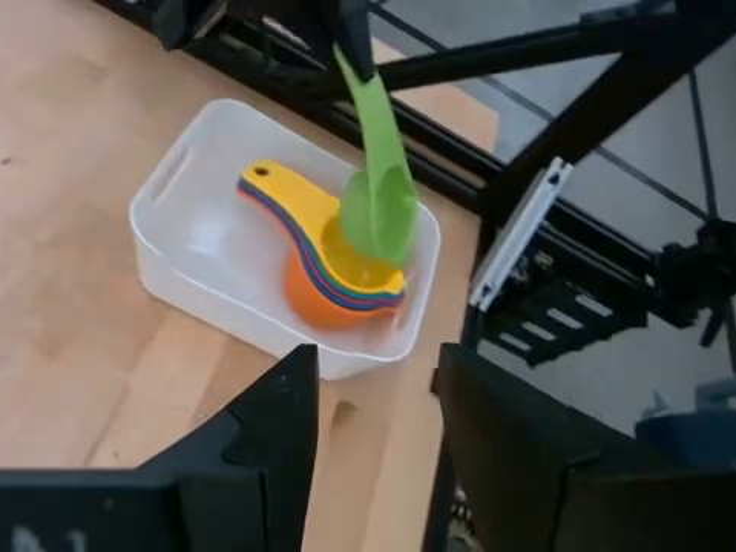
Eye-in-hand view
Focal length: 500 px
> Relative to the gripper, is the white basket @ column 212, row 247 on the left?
Yes.
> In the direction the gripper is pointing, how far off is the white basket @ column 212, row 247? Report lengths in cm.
~27.7 centimeters.
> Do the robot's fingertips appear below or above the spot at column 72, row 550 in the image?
Above.
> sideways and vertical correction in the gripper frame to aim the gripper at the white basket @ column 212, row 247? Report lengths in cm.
Left by 10.6 centimeters and down by 5.3 centimeters.
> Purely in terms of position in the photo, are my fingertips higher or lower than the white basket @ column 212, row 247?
Lower.
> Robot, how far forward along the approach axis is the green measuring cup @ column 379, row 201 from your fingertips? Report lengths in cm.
~20.8 centimeters.
